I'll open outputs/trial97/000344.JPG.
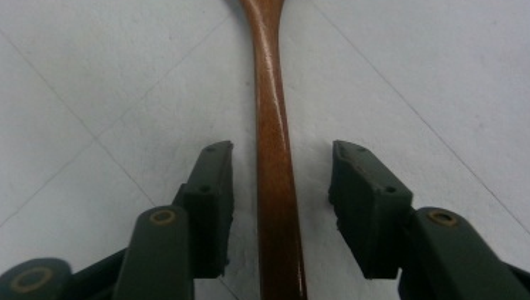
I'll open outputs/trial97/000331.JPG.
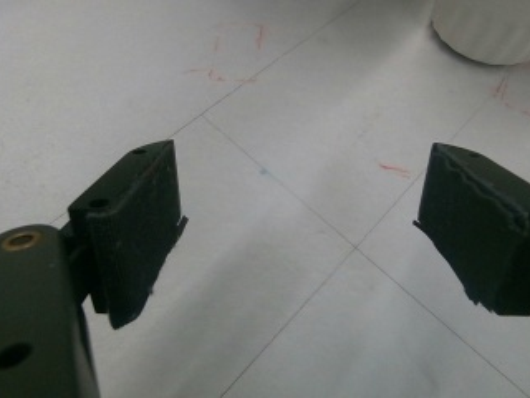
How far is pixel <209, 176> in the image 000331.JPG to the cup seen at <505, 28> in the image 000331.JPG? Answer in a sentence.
The vector from pixel <209, 176> in the image 000331.JPG to the cup seen at <505, 28> in the image 000331.JPG has a length of 15.1 cm.
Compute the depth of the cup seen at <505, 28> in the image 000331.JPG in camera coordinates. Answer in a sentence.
The camera is separated from the cup seen at <505, 28> in the image 000331.JPG by 16.1 cm.
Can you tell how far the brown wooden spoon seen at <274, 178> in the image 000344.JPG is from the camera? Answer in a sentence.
Looking through the camera, the brown wooden spoon seen at <274, 178> in the image 000344.JPG is about 9.8 cm away.
